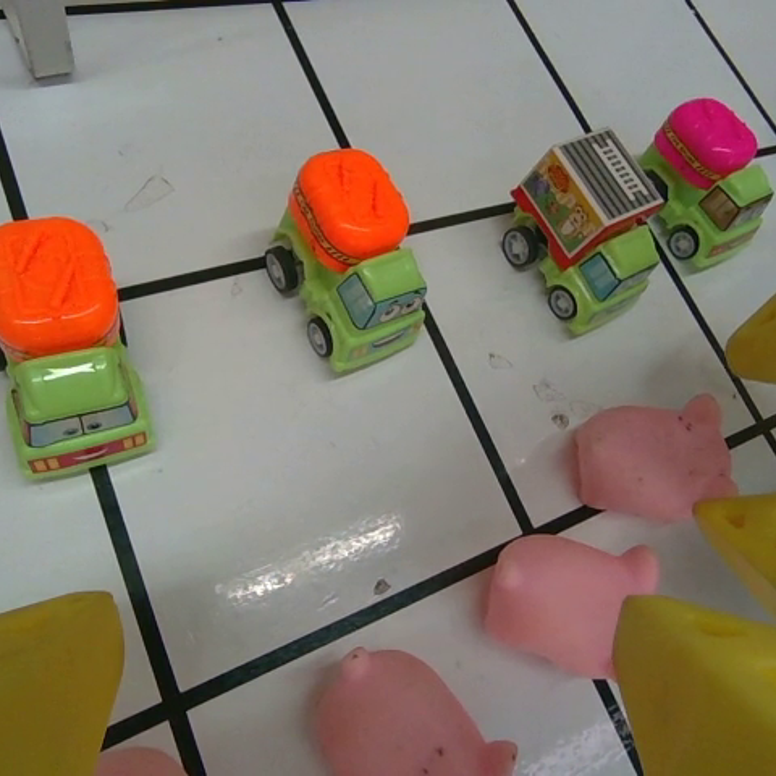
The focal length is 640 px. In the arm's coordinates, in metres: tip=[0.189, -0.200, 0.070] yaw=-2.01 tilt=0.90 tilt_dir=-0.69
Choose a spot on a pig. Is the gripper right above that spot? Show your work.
Pig: at (558, 590)
Where the gripper would land: (287, 638)
Error right in the picture ~ 0.057 m
Error up in the picture ~ 0.009 m
Picture right, in the arm's axes = (cos(yaw), sin(yaw)) = (cos(-2.01), sin(-2.01)) = (-0.425, -0.905)
Picture up, in the arm's axes = (-sin(yaw), cos(yaw)) = (0.905, -0.425)
Move = error right * picture right + error up * picture up = 0.057 * (-0.425, -0.905) + 0.009 * (0.905, -0.425) = (-0.016, -0.055) m
New position = tip + move = (0.189, -0.200) + (-0.016, -0.055) = (0.173, -0.255) m
Distance to move = sqrt((-0.016)**2 + (-0.055)**2) = 0.057 m
Lined up (within 0.02 m)? 0.057 >= 0.02, so no
